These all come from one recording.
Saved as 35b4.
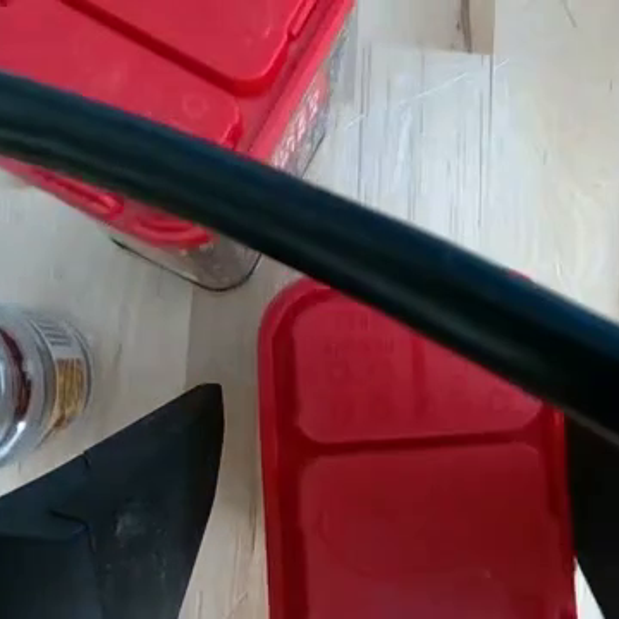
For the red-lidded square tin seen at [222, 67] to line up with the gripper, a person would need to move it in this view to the right.
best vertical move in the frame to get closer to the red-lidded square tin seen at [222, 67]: up
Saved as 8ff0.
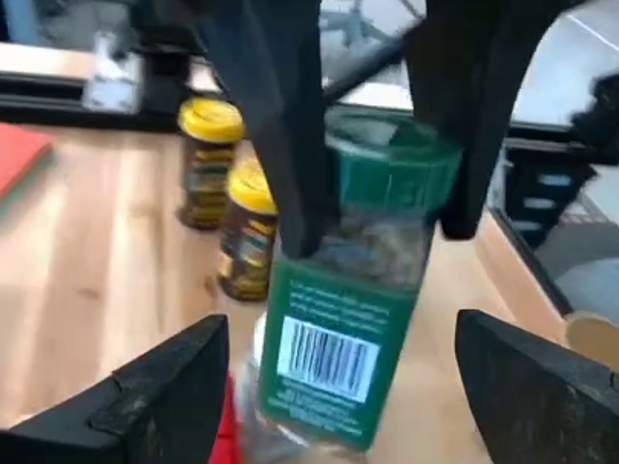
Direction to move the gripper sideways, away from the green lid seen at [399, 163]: left.
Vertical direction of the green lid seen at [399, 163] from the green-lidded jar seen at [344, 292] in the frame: up
